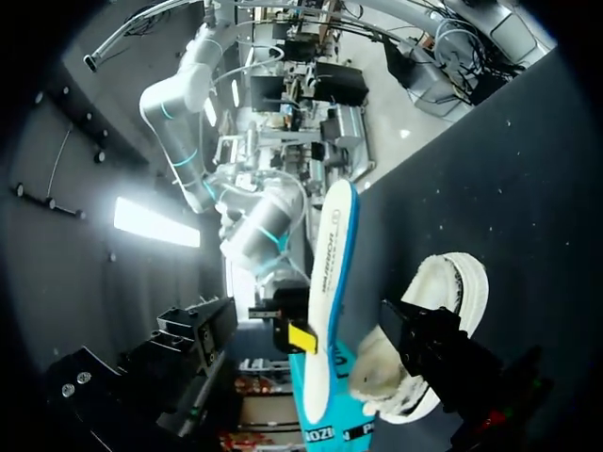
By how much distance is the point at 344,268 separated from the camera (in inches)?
5.17

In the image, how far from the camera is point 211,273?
4.370 metres

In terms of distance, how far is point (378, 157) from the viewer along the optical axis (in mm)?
1631

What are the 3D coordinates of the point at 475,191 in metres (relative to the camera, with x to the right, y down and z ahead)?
(0.167, -0.039, 0.142)

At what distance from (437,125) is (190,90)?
3.927ft

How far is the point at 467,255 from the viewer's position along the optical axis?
0.497ft

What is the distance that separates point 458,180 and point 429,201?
0.186 ft

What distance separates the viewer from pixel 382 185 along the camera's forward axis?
335mm

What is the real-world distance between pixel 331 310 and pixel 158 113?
55.0 cm

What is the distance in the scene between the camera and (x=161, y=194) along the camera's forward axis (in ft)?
8.304

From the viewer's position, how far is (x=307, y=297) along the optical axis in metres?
0.284

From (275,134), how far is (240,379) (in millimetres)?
3968

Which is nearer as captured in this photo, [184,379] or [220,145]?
[184,379]

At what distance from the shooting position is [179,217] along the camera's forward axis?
10.430 feet

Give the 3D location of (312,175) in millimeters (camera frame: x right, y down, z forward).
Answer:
(95, -925, 3228)

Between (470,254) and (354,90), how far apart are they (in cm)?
209.8

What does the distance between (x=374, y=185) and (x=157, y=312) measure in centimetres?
356.9

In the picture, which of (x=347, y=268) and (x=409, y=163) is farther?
(x=409, y=163)

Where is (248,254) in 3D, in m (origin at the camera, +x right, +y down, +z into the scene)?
(-0.119, 0.048, 0.394)

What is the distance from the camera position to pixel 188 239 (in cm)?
276.1

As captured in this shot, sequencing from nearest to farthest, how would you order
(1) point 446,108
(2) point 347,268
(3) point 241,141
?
(2) point 347,268, (1) point 446,108, (3) point 241,141

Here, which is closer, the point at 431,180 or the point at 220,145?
the point at 431,180

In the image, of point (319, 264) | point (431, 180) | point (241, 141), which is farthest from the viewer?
point (241, 141)
